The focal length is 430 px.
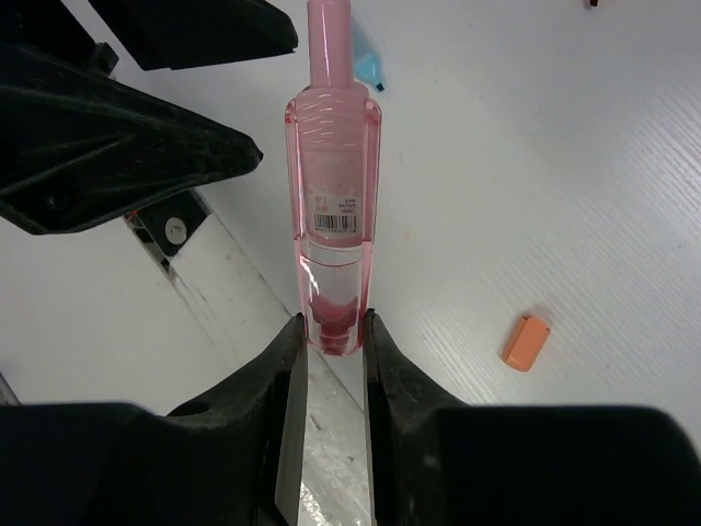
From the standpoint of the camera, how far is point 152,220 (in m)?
0.48

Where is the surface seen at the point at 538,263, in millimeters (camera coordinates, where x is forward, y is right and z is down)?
(330, 142, -2)

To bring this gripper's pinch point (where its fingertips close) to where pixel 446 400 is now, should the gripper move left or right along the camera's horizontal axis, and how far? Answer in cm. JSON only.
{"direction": "right", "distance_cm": 2.2}

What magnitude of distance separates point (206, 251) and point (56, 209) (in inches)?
12.49

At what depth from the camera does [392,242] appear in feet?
1.24

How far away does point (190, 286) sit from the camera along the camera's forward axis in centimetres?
48.2

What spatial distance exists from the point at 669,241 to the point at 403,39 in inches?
9.81

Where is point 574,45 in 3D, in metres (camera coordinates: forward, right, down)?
(0.301, 0.156, -0.155)

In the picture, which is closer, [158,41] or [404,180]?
[158,41]

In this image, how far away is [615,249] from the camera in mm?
307

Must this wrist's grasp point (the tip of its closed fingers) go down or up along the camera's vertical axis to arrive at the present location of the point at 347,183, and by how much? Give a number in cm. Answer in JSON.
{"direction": "up", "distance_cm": 4.3}

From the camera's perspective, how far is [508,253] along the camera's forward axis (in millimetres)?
338

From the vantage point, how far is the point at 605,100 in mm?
298

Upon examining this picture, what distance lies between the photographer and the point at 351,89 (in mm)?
113

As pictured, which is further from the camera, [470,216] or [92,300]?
[92,300]

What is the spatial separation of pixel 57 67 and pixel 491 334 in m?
0.32

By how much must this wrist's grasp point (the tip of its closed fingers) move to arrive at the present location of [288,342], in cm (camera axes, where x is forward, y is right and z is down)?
(-3.1, -1.2, 0.2)

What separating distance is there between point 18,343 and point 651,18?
2.717 ft

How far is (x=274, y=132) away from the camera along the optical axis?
0.41 meters

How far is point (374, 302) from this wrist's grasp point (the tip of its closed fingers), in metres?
0.24

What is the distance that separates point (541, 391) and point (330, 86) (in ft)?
1.03

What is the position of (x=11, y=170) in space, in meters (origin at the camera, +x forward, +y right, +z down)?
(0.138, -0.110, -0.031)

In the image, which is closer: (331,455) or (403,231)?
(331,455)

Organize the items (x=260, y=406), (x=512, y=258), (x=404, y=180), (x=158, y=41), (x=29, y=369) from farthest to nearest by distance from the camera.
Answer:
(x=29, y=369)
(x=404, y=180)
(x=512, y=258)
(x=158, y=41)
(x=260, y=406)

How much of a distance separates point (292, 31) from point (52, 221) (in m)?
0.11

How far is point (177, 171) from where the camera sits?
14.2cm

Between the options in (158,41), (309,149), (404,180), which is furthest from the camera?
(404,180)
